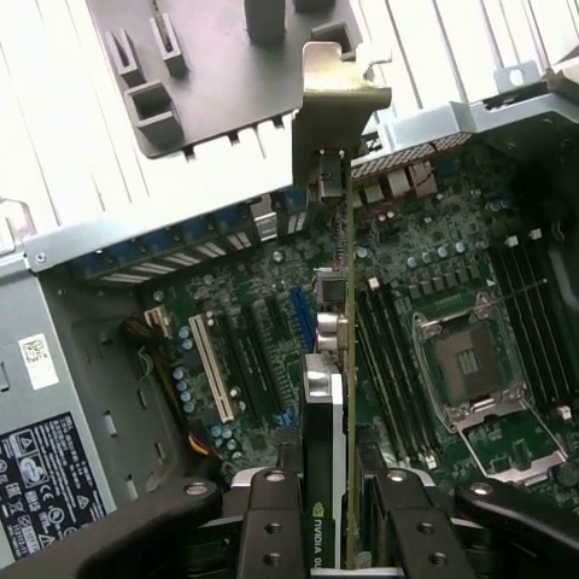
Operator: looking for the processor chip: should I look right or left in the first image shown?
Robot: Right
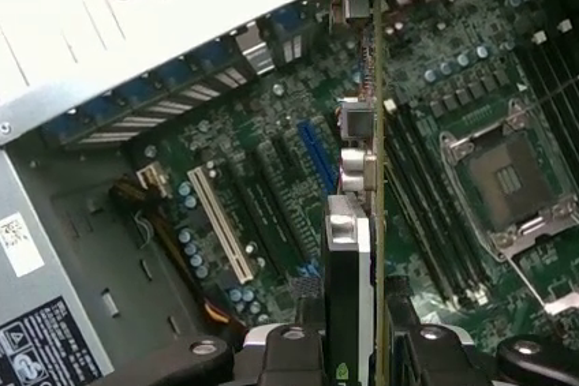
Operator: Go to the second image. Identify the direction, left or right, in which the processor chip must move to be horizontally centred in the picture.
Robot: Left
